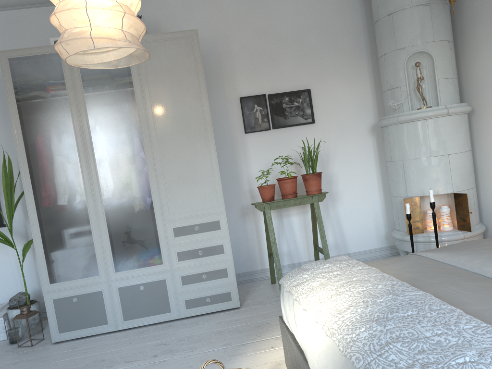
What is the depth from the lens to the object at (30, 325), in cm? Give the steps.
Opposite edges: (23, 304), (30, 346)
True size across the line of sight: about 33.4 cm
Size in pixels = sqrt((30 - 23)^2 + (346 - 304)^2) = 43 px
Focal length: about 430 px
Depth = focal length * true size / size in pixels = 430 * 33.4 / 43 = 334.0 cm
